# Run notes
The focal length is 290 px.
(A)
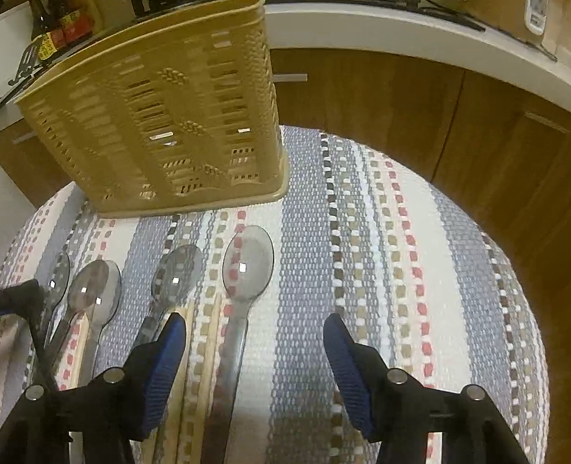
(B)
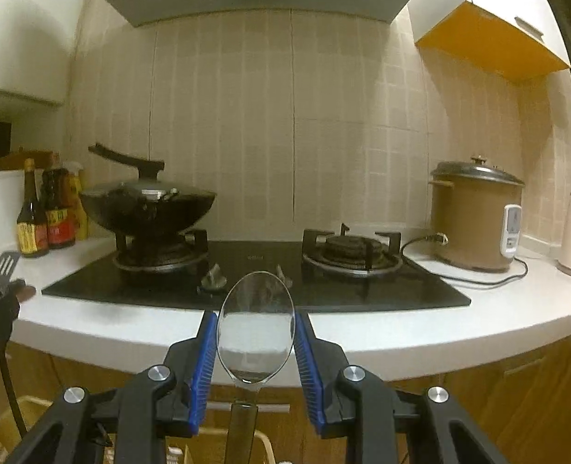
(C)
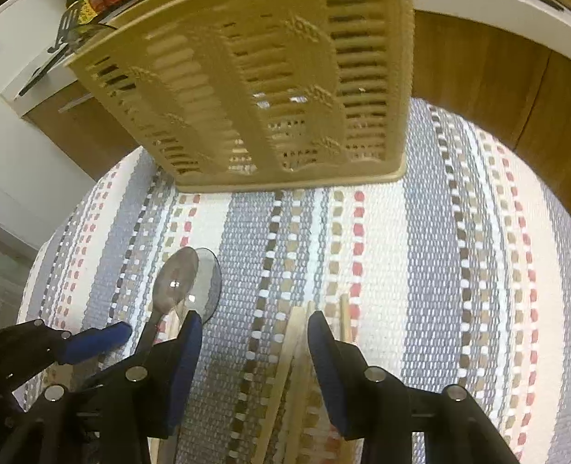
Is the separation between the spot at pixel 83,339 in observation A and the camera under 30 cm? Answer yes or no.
yes
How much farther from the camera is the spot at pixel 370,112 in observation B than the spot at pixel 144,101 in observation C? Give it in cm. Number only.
67.9
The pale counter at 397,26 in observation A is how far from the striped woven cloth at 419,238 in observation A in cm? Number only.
26.1
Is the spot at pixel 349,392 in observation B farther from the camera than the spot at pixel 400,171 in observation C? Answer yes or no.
no
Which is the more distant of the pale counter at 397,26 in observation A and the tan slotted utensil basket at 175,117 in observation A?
pale counter
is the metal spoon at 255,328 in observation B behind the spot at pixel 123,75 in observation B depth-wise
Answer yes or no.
no
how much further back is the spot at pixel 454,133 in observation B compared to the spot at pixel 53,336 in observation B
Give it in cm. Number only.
56.8
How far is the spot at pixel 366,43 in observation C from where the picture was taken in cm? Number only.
10.2
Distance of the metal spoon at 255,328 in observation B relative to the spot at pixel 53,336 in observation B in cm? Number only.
34.8
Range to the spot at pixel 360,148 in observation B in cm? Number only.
83.8
